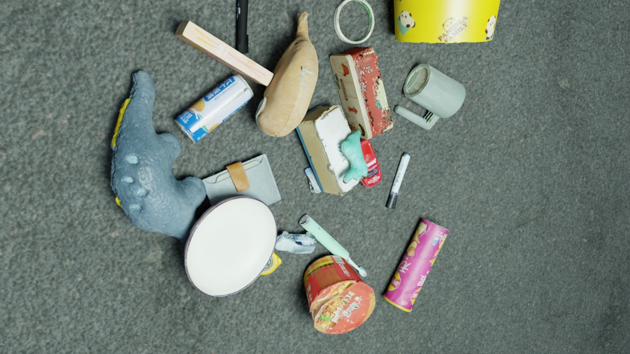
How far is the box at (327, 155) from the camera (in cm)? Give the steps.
Edge pixels: (314, 108), (348, 191)
Physical size across the view ≈ 17.7 cm
Size in pixels = √((348 - 314)² + (191 - 108)²) = 90 px
Focal length ≈ 450 px
Distance = focal length × physical size / size in pixels = 450 × 17.7 / 90 = 88.5 cm
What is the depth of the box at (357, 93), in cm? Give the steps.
Edge pixels: (350, 49), (373, 137)
Physical size across the view ≈ 17.7 cm
Size in pixels = √((373 - 350)² + (137 - 49)²) = 91 px
Distance = focal length × physical size / size in pixels = 450 × 17.7 / 91 = 87.5 cm
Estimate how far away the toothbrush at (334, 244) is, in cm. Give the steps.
Edge pixels: (301, 217), (365, 276)
Physical size across the view ≈ 18.9 cm
Size in pixels = √((365 - 301)² + (276 - 217)²) = 87 px
Distance = focal length × physical size / size in pixels = 450 × 18.9 / 87 = 97.8 cm
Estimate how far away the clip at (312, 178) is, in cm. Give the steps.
Edge pixels: (305, 167), (317, 193)
Physical size across the view ≈ 5.7 cm
Size in pixels = √((317 - 305)² + (193 - 167)²) = 29 px
Distance = focal length × physical size / size in pixels = 450 × 5.7 / 29 = 88.4 cm
